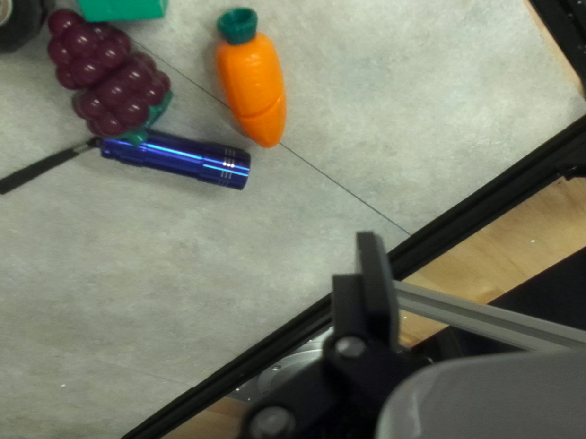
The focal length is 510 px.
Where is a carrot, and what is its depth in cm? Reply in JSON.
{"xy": [254, 81], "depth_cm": 27.0}
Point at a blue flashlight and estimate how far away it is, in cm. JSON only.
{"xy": [177, 158], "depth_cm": 31.1}
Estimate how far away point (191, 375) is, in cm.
53.6
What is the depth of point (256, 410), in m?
0.097
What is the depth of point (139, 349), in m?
0.488
